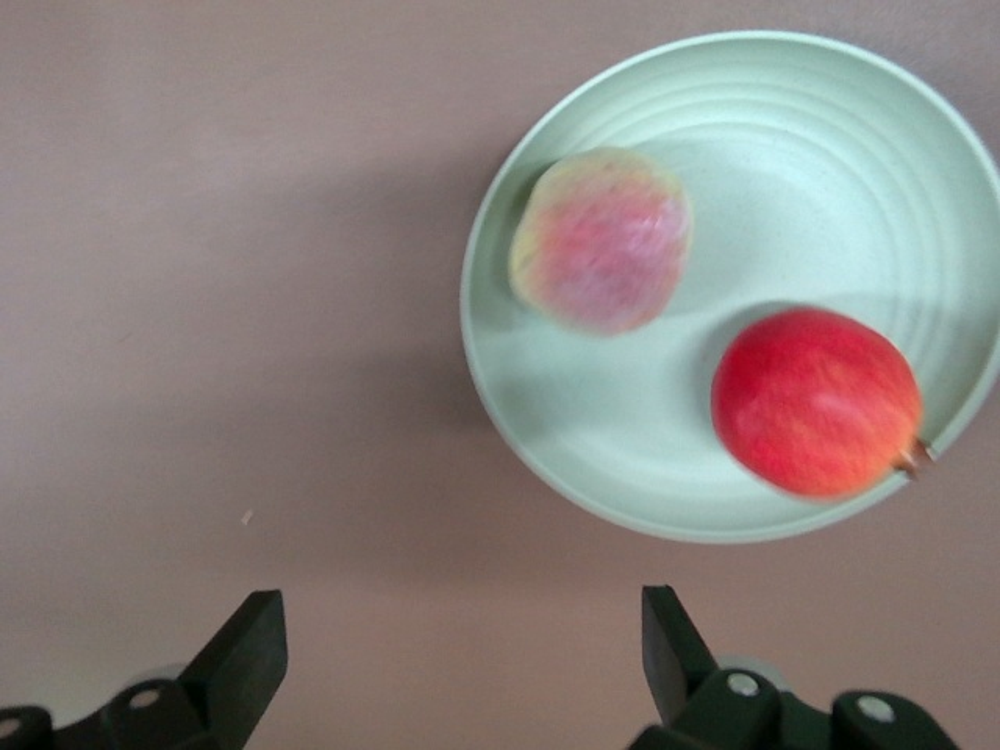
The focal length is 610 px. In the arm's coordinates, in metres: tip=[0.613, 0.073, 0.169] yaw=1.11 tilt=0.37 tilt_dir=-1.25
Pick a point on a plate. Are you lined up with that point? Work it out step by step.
Plate: at (750, 127)
Where the gripper would land: (565, 379)
Error right in the image ~ 0.075 m
Error up in the image ~ 0.120 m
Image right, in the arm's axes = (cos(yaw), sin(yaw)) = (cos(1.11), sin(1.11)) = (0.445, 0.896)
Image up, in the arm's axes = (-sin(yaw), cos(yaw)) = (-0.896, 0.445)
Move = error right * image right + error up * image up = 0.075 * (0.445, 0.896) + 0.120 * (-0.896, 0.445) = (-0.074, 0.121) m
Target = tip + move = (0.613, 0.073) + (-0.074, 0.121) = (0.539, 0.194) m
Distance to move = sqrt((-0.074)**2 + 0.121**2) = 0.142 m
Lined up (within 0.02 m)? 0.142 >= 0.02, so no
